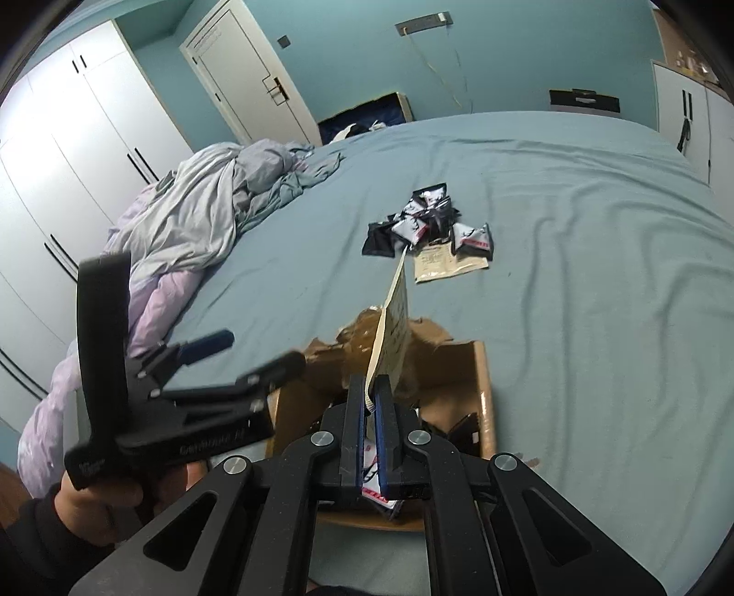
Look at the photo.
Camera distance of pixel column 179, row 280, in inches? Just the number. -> 22.4
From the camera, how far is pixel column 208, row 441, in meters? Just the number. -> 0.108
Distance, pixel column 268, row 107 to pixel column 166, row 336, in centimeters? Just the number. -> 220.5
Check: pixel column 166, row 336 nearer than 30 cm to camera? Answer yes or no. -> No.
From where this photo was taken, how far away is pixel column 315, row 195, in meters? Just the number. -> 0.677
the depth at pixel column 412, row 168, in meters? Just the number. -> 0.573
